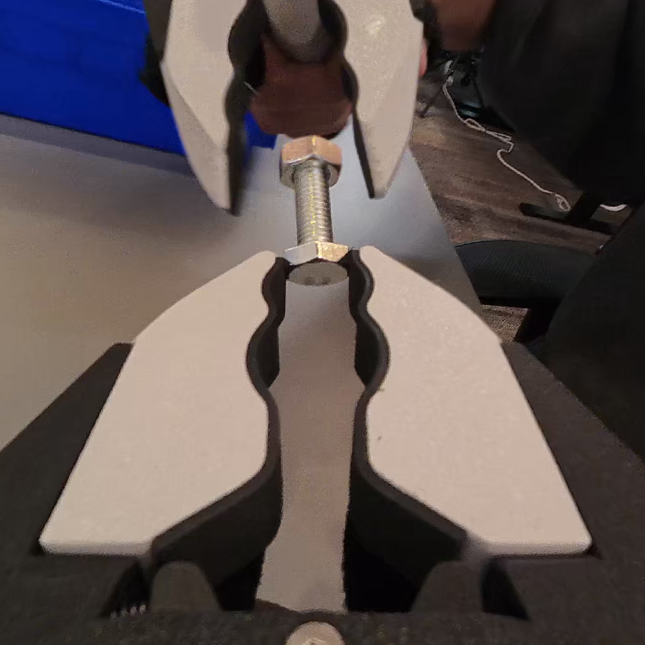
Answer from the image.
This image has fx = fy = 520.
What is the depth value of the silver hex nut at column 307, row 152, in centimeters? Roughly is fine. Roughly 15 cm.
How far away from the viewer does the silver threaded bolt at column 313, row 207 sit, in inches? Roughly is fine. The camera is 6 in from the silver threaded bolt at column 313, row 207.
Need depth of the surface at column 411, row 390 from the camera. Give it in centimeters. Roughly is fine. About 8 cm from the camera.
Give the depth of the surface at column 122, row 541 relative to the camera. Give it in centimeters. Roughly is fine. Looks like 6 cm.
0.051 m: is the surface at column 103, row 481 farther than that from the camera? Yes.
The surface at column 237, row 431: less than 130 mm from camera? Yes.
